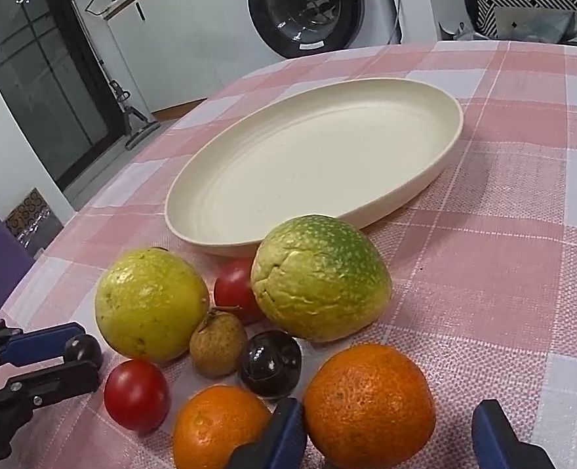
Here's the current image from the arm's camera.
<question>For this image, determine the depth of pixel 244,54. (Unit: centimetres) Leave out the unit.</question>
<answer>175.9</answer>
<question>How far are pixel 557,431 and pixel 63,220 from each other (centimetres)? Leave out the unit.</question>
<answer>182.7</answer>
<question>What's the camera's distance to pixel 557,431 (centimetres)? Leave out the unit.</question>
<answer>9.4</answer>
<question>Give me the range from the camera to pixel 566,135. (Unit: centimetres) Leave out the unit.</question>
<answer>21.0</answer>
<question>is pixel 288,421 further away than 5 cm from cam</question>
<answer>yes</answer>
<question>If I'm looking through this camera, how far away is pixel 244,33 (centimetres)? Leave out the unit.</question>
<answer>166.9</answer>
